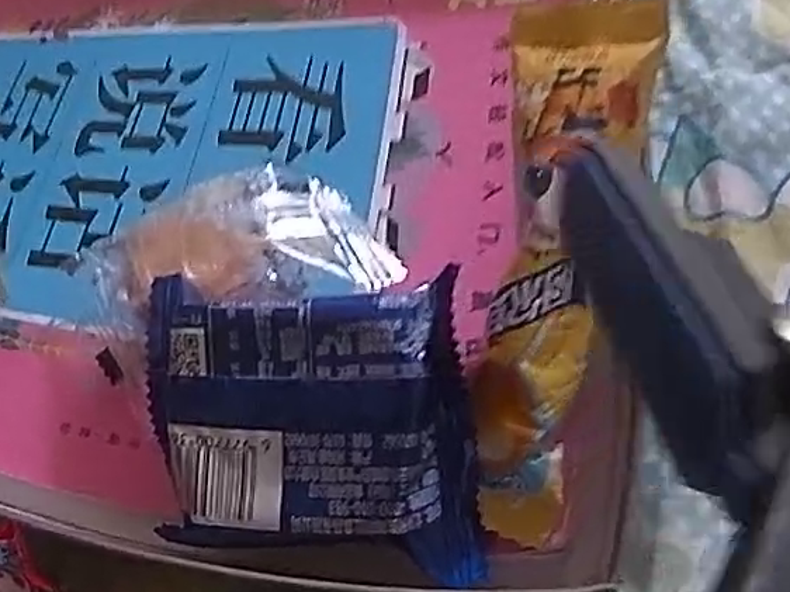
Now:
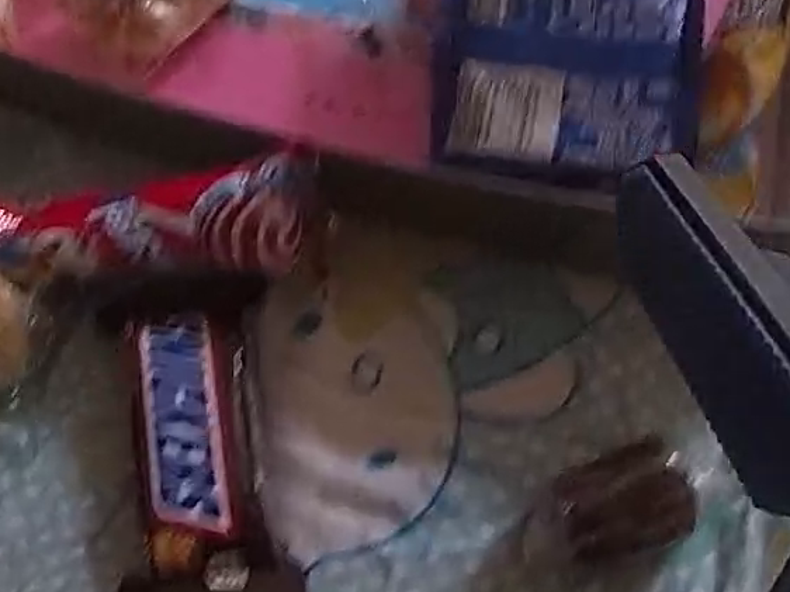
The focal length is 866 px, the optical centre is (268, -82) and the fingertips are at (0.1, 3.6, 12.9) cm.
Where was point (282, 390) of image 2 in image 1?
out of view
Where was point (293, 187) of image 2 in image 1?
[16, 567]
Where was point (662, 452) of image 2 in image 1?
out of view
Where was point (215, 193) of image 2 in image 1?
out of view
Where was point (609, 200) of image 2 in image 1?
[342, 579]
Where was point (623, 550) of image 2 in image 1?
out of view
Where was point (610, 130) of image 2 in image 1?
[343, 493]
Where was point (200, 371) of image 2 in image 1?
out of view
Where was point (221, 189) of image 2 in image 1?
out of view
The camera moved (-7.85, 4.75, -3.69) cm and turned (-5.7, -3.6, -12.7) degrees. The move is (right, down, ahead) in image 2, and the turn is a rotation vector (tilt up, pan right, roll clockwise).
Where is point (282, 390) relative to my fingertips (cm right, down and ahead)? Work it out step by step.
Same point in image 1: out of view, so can't triangulate
Depth ≈ 18.5 cm
Right of the camera ≈ 0.3 cm
Down from the camera ≈ 11.3 cm
From the fingertips = (right, down, depth) - fingertips = (0.3, 11.3, 18.5) - (0.1, 3.6, 12.9) = (0.2, 7.7, 5.6) cm
Would closing now pinch that exact spot? no
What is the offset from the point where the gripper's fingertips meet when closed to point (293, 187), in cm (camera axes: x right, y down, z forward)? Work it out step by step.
Same point in image 1: (16, 567)
Lens distortion: too large to triangulate
Depth ≈ 19.4 cm
Right of the camera ≈ 0.6 cm
Down from the camera ≈ 6.3 cm
From the fingertips = (right, down, depth) - fingertips = (0.6, 6.3, 19.4) - (0.1, 3.6, 12.9) = (0.5, 2.7, 6.5) cm
Would closing now pinch that exact spot? no
